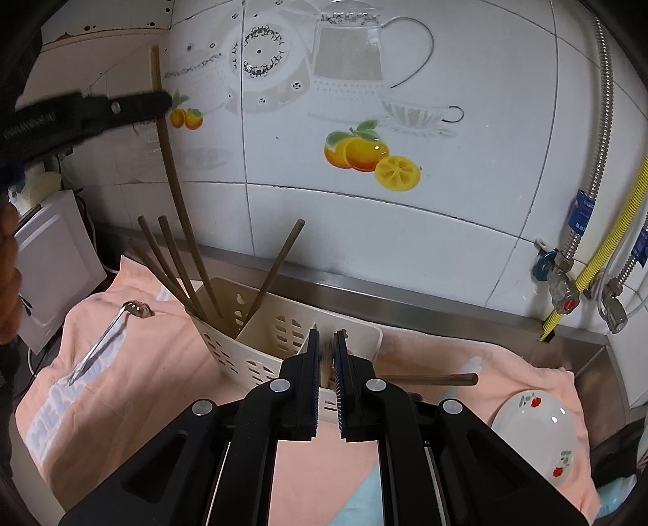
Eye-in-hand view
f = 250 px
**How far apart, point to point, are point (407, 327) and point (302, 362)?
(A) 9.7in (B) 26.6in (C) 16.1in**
(A)

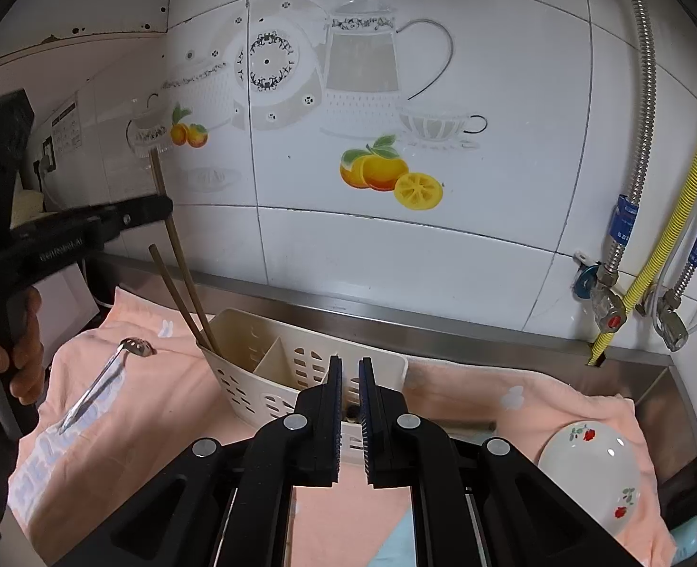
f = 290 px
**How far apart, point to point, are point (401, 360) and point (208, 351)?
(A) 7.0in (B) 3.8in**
(A)

